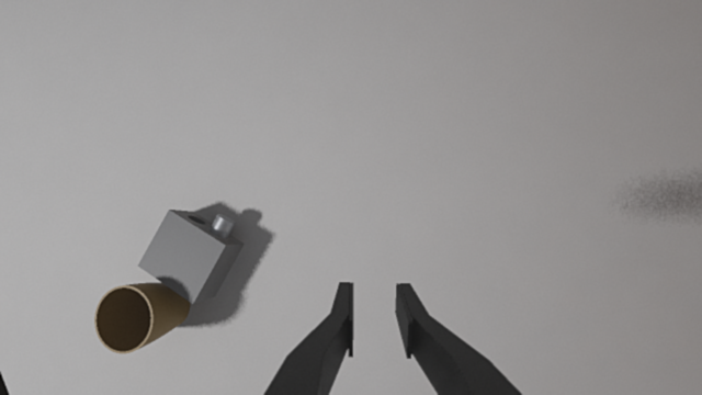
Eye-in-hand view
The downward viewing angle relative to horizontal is 79°.
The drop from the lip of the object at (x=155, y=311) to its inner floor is 6 centimeters.
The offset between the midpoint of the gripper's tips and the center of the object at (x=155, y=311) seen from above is 23 centimeters.
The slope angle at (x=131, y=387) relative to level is 0°.
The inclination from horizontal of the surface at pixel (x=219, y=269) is 90°.
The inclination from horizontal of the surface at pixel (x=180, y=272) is 0°.
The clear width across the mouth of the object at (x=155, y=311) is 5 centimeters.
